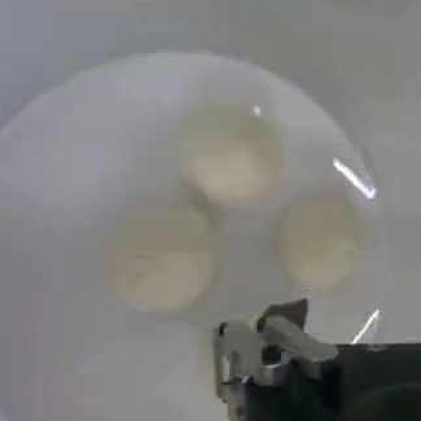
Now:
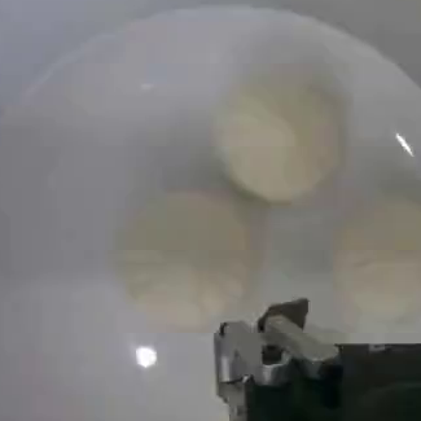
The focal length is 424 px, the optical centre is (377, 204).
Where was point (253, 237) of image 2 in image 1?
[215, 236]
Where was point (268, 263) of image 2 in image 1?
[229, 256]
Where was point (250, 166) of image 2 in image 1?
[207, 179]
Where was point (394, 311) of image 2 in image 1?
[325, 284]
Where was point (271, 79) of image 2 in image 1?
[219, 110]
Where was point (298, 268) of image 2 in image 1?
[252, 258]
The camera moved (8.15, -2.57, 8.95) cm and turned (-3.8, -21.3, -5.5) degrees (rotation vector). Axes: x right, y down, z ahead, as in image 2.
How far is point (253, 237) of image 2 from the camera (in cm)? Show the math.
In image 1: (215, 236)
Lens distortion: small
Corrected for the turn = (215, 236) rotated by (3.8, 21.3, 5.5) degrees = (379, 199)
Disparity in x = 379 - 253 = 126 px
Pixels from centre = 379 - 377 = 2 px
Depth = (focal length · move right - pixels from centre · move ahead) / disparity = (424 · 8.15 - 2 · 8.95) / 126 = (3455.6 - 17.9) / 126 = 3437.7 / 126 = 27.3 cm
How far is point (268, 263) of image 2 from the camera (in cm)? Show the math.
In image 1: (229, 256)
Lens distortion: small
Corrected for the turn = (229, 256) rotated by (3.8, 21.3, 5.5) degrees = (390, 219)
Disparity in x = 390 - 268 = 122 px
Pixels from centre = 390 - 377 = 13 px
Depth = (focal length · move right - pixels from centre · move ahead) / disparity = (424 · 8.15 - 13 · 8.95) / 122 = (3455.6 - 116.35) / 122 = 3339.25 / 122 = 27.4 cm
